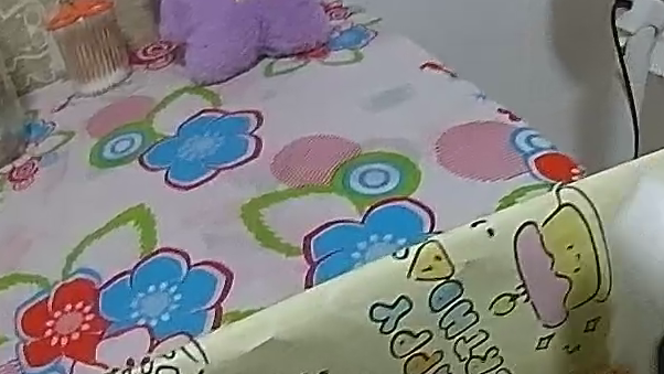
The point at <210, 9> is 6 cm above the table.
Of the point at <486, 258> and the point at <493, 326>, the point at <486, 258> is higher.
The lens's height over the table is 21 cm.
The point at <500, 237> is 9 cm above the table.
